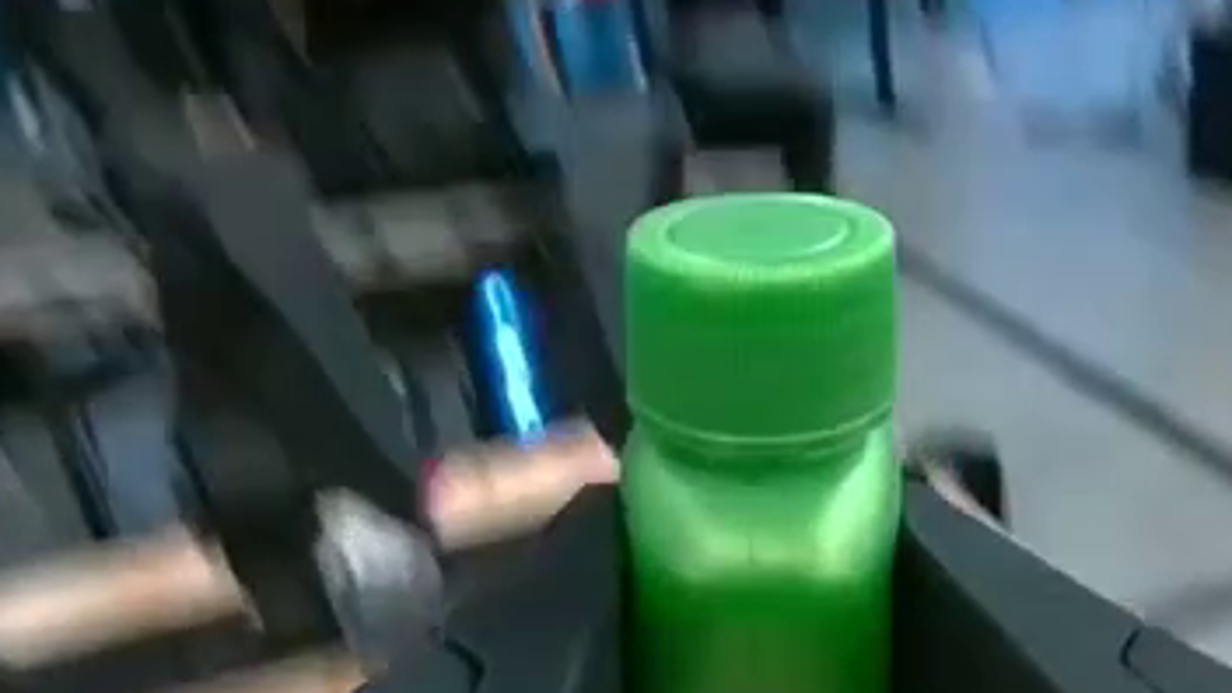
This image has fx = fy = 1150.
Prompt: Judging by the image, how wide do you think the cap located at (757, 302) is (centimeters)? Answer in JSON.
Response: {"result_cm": 2}

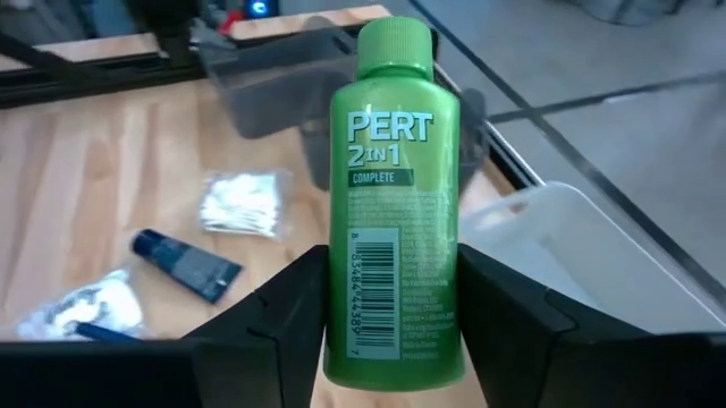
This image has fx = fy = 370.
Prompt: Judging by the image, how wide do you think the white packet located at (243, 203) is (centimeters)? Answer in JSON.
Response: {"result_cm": 8}

